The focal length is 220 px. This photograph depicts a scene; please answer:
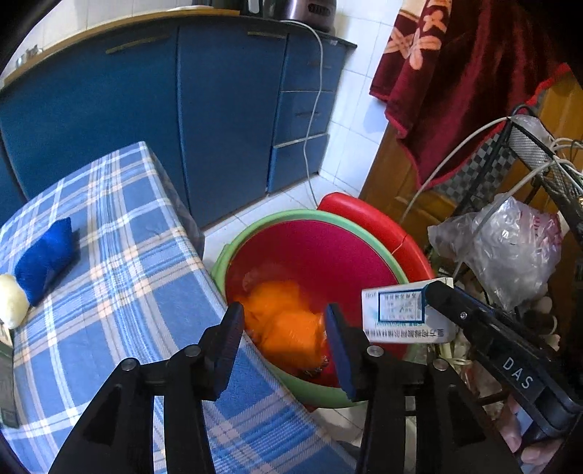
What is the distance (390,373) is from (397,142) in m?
0.85

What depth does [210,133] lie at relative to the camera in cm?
59.0

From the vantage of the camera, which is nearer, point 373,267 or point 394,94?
point 373,267

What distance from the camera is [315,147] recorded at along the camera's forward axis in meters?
1.05

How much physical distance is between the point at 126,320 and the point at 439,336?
225 millimetres

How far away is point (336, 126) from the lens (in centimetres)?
100.3

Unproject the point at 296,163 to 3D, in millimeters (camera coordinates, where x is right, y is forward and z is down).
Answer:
(47, 1021, -411)

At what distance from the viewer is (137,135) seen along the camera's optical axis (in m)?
0.41

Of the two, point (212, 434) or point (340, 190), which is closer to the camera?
point (212, 434)

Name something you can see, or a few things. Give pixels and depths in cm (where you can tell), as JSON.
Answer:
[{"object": "red bin", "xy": [255, 226], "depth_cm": 27.1}, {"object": "cream ball", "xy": [11, 306]}, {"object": "orange glove", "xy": [288, 320]}, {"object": "clear plastic bag", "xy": [510, 248]}, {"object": "carton", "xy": [397, 313], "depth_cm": 16.1}, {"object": "blue pouch", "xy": [46, 260]}]

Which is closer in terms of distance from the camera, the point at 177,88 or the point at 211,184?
the point at 177,88

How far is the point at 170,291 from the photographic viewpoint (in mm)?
144

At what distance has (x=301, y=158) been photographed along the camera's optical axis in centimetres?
102.6

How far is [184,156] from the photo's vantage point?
577 mm

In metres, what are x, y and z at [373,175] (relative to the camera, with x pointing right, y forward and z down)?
(0.401, 0.949, -0.343)

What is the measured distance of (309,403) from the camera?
0.465ft

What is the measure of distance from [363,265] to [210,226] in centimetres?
73.2

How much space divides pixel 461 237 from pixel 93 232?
520 millimetres
